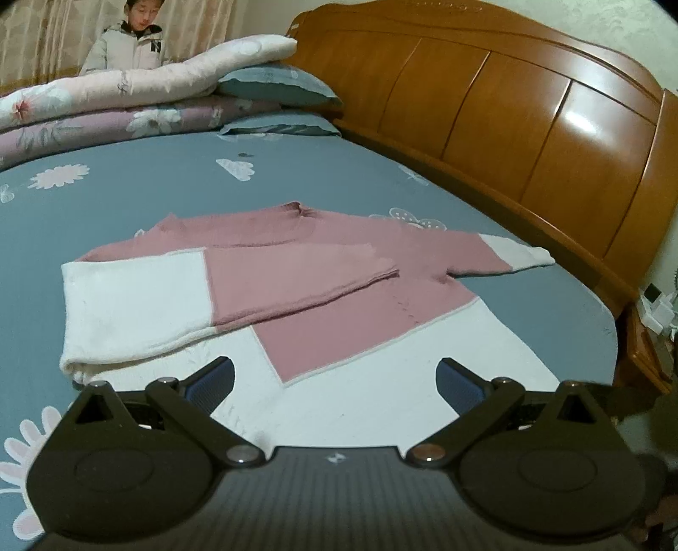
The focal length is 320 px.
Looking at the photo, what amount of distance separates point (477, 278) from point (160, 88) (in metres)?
0.91

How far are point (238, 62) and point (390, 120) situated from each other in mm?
509

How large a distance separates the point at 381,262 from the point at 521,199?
0.53 meters

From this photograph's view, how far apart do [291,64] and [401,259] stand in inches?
52.45

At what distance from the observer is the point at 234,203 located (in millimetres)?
467

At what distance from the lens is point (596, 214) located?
1.765 ft

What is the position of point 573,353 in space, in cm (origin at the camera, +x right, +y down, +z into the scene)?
(35.0, 11.3, 36.4)

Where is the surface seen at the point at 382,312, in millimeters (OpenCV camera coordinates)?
(46, 39, 333)

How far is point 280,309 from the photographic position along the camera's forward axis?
29.1 centimetres

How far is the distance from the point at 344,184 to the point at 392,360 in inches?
18.35

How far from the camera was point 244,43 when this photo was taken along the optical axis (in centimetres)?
74.3

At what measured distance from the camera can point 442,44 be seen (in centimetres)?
76.7

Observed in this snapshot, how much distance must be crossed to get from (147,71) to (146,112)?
0.13 metres

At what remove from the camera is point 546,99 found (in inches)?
22.97

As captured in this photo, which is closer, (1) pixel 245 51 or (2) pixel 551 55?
(2) pixel 551 55

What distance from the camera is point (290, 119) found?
3.142 feet

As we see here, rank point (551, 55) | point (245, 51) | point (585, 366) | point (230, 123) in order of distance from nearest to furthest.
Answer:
point (585, 366) < point (551, 55) < point (245, 51) < point (230, 123)

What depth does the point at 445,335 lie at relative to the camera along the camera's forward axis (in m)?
0.33

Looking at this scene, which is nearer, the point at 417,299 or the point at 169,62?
the point at 417,299

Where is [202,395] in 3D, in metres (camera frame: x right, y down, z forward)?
(-0.050, 0.044, 0.102)

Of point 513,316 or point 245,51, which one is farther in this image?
point 245,51

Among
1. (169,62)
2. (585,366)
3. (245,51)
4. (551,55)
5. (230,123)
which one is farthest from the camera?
(169,62)

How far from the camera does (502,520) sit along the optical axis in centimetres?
3.6
